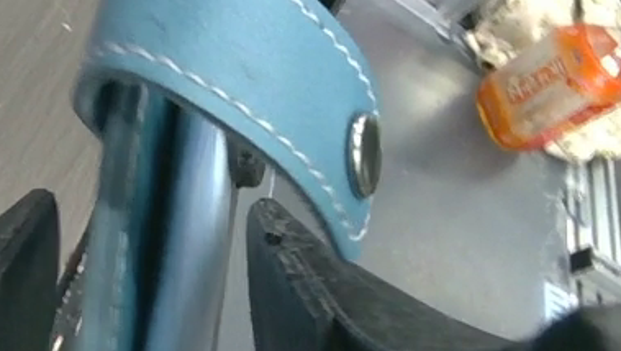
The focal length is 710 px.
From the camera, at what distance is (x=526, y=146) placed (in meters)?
0.906

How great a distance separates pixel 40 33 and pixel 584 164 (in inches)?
28.74

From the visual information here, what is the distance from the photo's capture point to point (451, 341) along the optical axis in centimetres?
7.5

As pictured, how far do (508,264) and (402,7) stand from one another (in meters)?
0.341

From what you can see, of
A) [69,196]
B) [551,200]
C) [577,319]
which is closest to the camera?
[577,319]

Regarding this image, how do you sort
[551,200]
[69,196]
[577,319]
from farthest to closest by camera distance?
[551,200] → [69,196] → [577,319]

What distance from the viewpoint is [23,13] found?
1.891ft

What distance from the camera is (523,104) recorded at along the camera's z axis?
0.870m

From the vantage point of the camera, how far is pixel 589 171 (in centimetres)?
101.3

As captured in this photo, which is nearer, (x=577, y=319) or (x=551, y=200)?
(x=577, y=319)

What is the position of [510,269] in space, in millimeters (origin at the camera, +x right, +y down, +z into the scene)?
(204, 97, 817)

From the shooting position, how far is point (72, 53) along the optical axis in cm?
59.3

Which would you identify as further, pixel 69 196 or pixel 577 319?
pixel 69 196

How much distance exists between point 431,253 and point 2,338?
68.4 centimetres

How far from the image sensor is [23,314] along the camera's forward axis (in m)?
0.105

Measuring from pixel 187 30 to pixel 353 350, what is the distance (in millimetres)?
43

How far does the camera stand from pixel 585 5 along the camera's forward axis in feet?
3.240

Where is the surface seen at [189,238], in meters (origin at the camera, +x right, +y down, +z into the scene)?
(-0.020, 0.010, 0.113)

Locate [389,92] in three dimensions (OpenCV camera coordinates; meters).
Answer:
(0.085, -0.095, 0.835)

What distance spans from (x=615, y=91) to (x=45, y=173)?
23.77 inches

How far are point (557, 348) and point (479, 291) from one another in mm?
750

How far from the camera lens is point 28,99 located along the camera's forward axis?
0.545 meters
